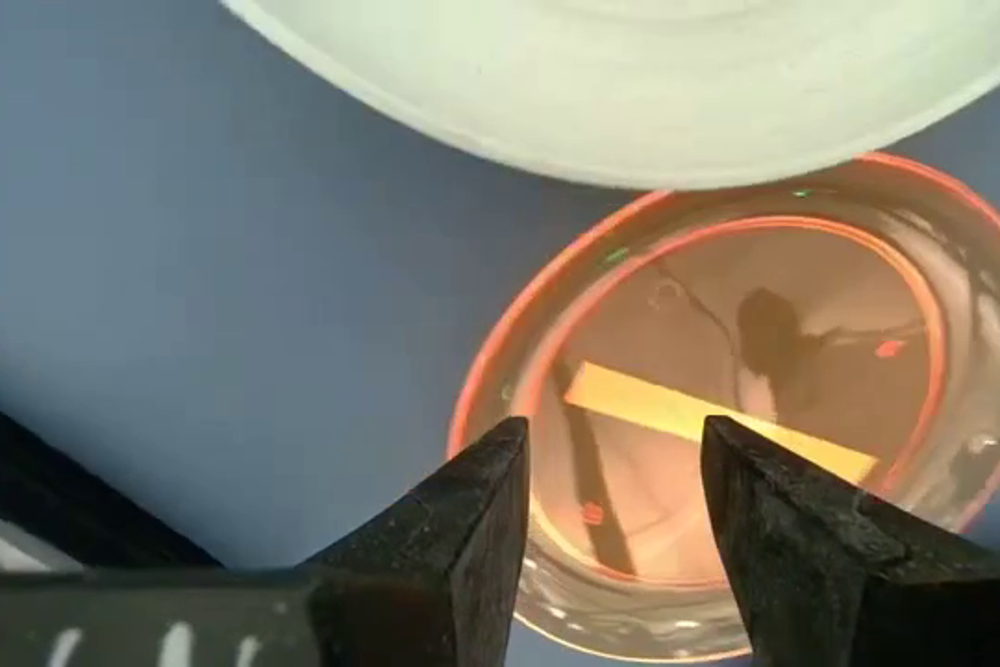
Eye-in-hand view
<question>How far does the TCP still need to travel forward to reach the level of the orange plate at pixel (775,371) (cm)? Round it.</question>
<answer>5 cm</answer>
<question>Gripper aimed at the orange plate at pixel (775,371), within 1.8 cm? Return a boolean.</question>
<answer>False</answer>
